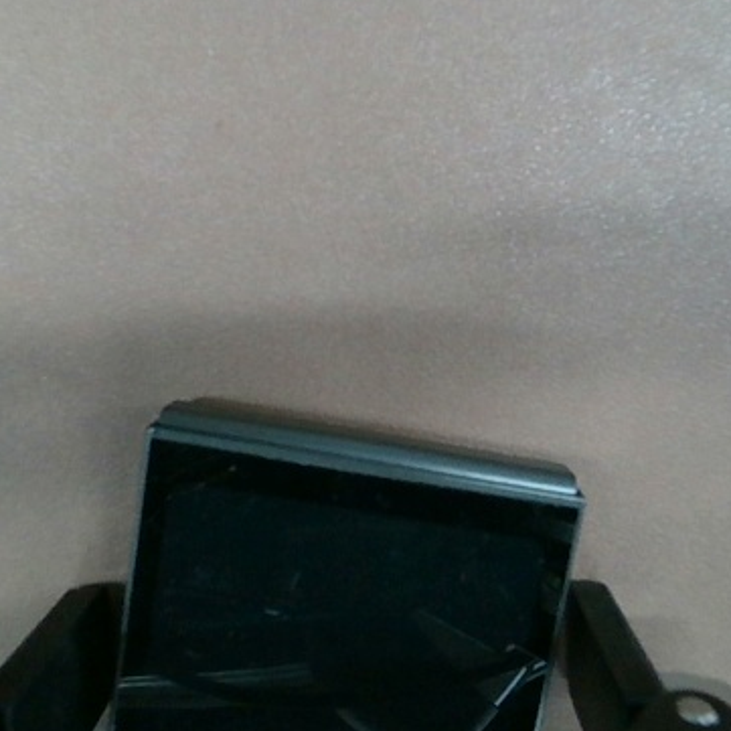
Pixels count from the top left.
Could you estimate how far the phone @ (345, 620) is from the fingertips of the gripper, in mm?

About 37 millimeters

